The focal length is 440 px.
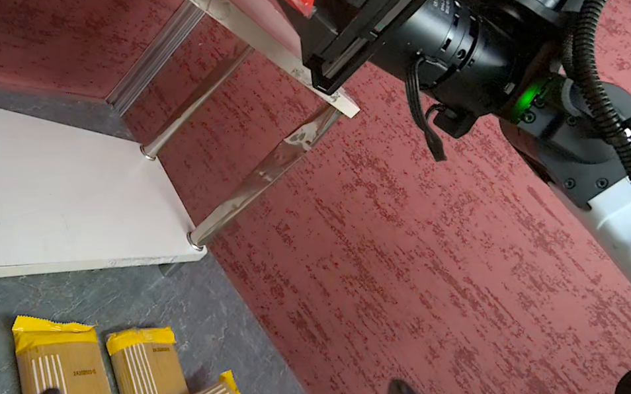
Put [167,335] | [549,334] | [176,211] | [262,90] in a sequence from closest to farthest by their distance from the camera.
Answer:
[167,335], [176,211], [549,334], [262,90]

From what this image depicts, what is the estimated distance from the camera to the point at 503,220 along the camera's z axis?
73.7cm

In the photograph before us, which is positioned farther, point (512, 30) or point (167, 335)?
point (167, 335)

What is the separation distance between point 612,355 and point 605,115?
0.551 metres

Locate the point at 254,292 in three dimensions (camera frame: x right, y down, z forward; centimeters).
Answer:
(-12.0, 16.2, 83.6)

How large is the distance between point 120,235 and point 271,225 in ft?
1.160

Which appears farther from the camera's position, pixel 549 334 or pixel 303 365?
pixel 303 365

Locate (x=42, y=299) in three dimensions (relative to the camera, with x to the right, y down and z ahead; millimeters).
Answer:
(-288, 102, 432)

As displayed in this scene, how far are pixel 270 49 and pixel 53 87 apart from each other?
0.555 m

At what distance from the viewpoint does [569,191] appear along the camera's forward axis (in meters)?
0.315

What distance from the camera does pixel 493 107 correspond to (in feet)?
1.048

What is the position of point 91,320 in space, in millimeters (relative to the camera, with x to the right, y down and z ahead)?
(-252, 130, 472)

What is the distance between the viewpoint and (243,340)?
700mm

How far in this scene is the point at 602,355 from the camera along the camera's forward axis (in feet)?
2.391

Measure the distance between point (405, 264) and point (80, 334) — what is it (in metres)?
0.511

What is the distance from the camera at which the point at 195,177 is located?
33.35 inches

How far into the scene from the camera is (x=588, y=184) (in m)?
0.313

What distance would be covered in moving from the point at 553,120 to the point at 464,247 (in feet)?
1.553

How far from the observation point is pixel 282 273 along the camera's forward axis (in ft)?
2.691

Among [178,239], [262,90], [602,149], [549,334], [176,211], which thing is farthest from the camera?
[262,90]

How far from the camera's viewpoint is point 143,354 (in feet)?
1.563

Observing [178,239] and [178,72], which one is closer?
[178,239]

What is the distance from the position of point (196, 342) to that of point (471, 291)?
421mm
